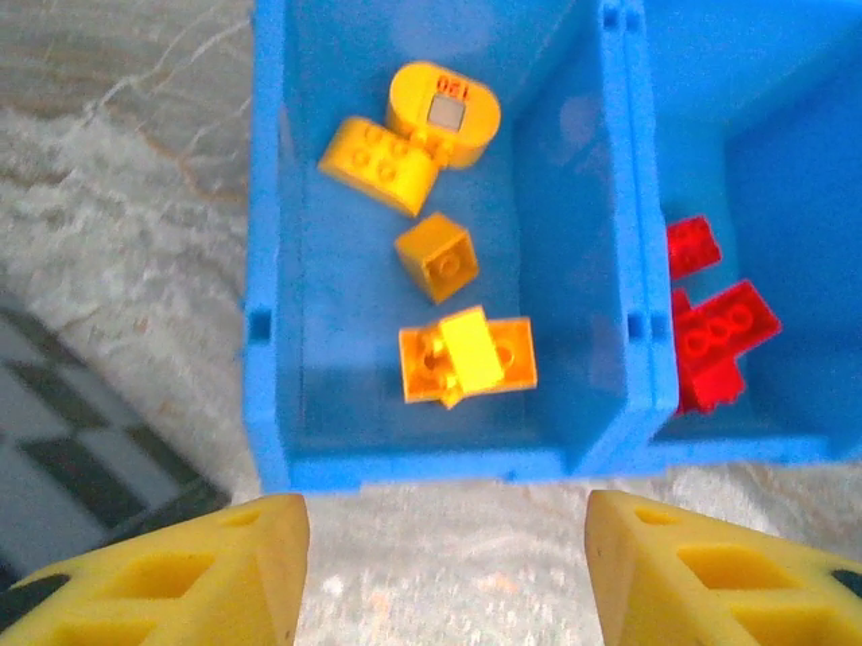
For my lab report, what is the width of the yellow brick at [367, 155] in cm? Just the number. 3.6
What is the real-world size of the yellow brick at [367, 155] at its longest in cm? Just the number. 6.1
